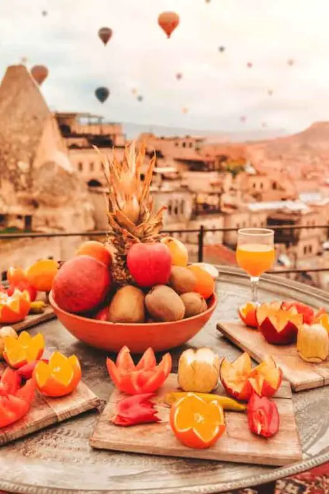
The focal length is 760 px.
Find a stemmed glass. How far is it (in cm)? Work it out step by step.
Position in the image: (255, 254)
Endpoints: (254, 302), (255, 228)
Span in the image = sqrt((255 - 254)^2 + (302 - 228)^2) = 74 px
Physical span: about 14.1 cm
Depth = focal length * physical span / span in the image = 760 * 14.1 / 74 = 144.8 cm
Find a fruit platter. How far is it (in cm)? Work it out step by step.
Position in the image: (133, 274)
Endpoints: (127, 149), (136, 352)
Span in the image = sqrt((136 - 127)^2 + (352 - 149)^2) = 203 px
Physical span: about 31.8 cm
Depth = focal length * physical span / span in the image = 760 * 31.8 / 203 = 119.1 cm
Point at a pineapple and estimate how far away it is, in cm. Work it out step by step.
Position in the image: (129, 207)
Endpoints: (129, 283), (134, 141)
Span in the image = sqrt((134 - 129)^2 + (283 - 141)^2) = 142 px
Physical span: about 22.5 cm
Depth = focal length * physical span / span in the image = 760 * 22.5 / 142 = 120.4 cm
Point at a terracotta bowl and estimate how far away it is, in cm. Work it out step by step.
Position in the image: (133, 331)
Endpoints: (62, 323), (201, 329)
Span in the image = sqrt((201 - 62)^2 + (329 - 323)^2) = 139 px
Physical span: about 21.6 cm
Depth = focal length * physical span / span in the image = 760 * 21.6 / 139 = 118.1 cm
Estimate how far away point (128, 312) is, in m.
1.149
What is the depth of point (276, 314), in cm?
127.6
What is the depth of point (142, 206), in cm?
120.4
